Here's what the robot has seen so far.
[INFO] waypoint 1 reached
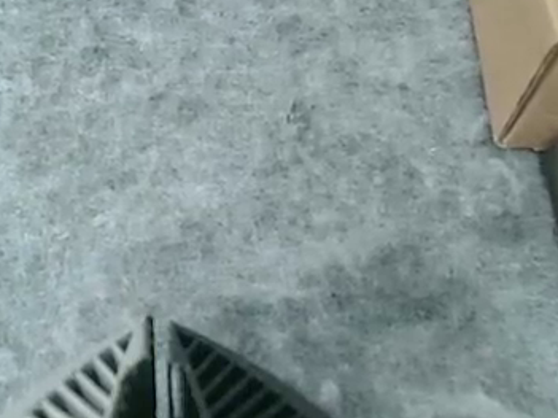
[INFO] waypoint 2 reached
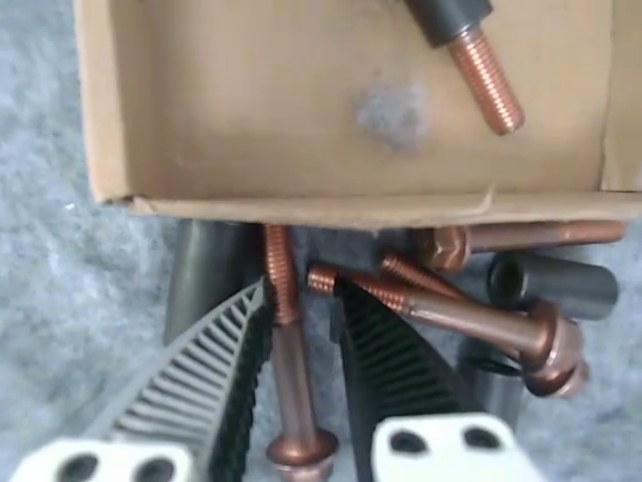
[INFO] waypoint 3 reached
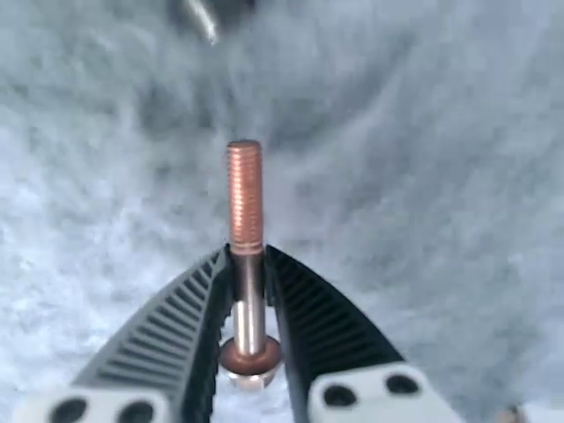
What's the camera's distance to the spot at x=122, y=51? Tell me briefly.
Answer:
Its depth is about 11.8 cm.
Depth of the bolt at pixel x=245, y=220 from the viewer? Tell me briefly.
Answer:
Estimated at 11.6 cm.
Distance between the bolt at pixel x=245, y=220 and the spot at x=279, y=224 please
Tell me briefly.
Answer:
My estimate is 2.8 cm.
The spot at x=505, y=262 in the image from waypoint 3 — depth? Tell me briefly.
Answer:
15.0 cm or so.
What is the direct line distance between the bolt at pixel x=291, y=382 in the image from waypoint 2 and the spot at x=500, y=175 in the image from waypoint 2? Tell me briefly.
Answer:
My estimate is 8.8 cm.
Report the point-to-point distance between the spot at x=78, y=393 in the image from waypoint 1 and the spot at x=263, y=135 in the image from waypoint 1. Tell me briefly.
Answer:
About 9.7 cm, straight-line.
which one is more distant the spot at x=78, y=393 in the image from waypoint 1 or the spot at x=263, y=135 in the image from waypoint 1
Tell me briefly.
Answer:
The farther one is the spot at x=263, y=135 in the image from waypoint 1.
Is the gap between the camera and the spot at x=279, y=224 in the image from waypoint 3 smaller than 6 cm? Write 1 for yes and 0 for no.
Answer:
0
